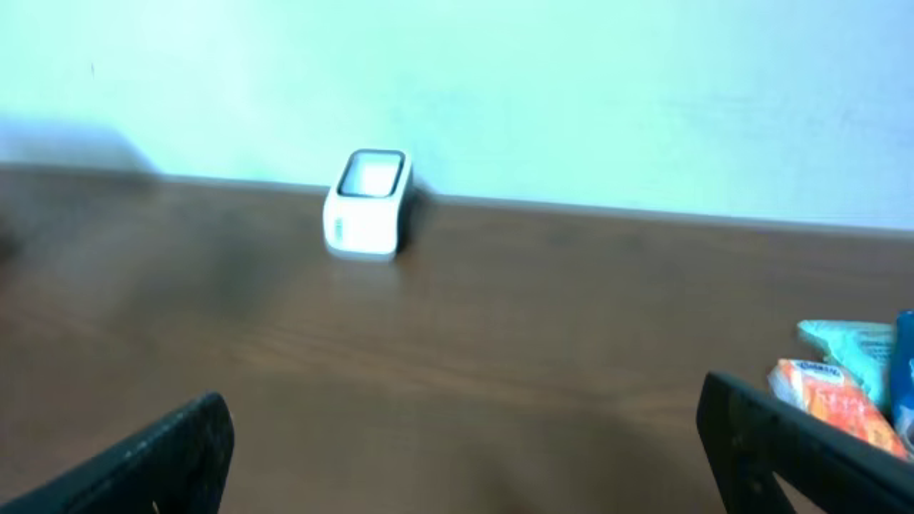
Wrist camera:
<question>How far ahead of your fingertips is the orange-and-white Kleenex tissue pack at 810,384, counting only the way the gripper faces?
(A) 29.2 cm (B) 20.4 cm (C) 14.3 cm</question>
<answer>B</answer>
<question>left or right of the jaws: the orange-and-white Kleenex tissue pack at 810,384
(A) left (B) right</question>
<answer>B</answer>
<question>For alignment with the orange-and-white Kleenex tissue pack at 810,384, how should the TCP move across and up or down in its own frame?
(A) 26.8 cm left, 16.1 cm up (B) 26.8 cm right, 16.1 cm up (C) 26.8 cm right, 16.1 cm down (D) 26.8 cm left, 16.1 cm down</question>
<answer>C</answer>
